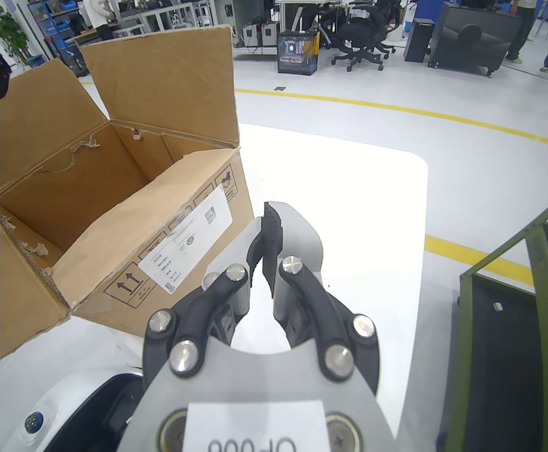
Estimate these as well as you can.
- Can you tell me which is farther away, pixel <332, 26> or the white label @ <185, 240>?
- Pixel <332, 26>.
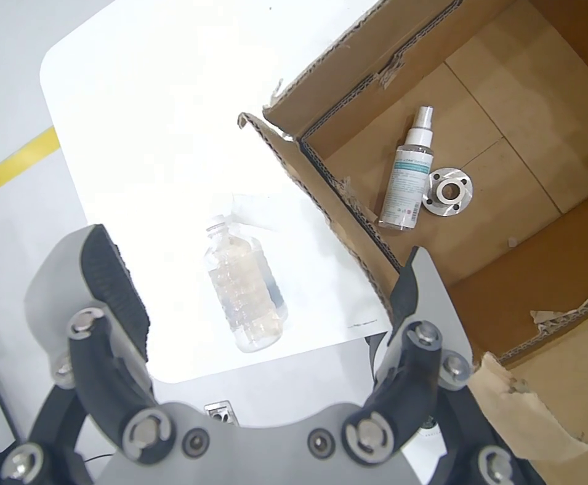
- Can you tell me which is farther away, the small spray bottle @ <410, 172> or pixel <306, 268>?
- Pixel <306, 268>.
